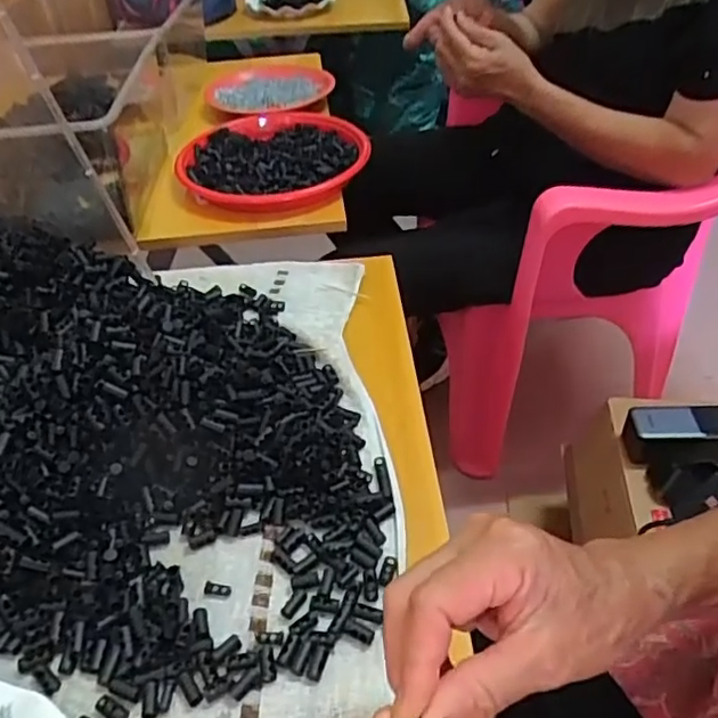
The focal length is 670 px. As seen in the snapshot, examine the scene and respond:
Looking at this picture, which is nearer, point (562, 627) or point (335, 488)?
point (562, 627)

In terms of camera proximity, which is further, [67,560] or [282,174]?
[282,174]

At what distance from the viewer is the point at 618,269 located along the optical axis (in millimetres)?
910

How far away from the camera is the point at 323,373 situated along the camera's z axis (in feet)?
1.857

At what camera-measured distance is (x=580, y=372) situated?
122.9 cm

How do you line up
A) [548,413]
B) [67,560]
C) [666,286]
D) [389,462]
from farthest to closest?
[548,413] → [666,286] → [389,462] → [67,560]

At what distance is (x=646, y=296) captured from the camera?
0.965 meters

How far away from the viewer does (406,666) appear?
0.271 m

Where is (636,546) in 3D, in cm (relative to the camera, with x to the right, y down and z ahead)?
(13.8, 9.3, 33.1)

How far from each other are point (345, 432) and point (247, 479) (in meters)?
0.082

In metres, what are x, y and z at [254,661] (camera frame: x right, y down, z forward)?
(-0.062, 0.179, 0.394)

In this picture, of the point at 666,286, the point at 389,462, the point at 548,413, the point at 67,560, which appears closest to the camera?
the point at 67,560

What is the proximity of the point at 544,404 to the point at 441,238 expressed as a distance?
0.471 metres

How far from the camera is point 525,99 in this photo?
801mm

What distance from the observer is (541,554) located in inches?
10.86

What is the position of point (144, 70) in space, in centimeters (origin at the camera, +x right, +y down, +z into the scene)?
(-31.5, -42.3, 97.7)

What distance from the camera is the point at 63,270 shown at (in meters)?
0.567

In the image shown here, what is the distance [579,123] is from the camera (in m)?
0.802

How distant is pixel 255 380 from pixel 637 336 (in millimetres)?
714

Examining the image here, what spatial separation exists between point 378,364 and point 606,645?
357mm

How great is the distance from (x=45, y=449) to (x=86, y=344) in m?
0.084

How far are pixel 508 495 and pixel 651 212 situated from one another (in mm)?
495
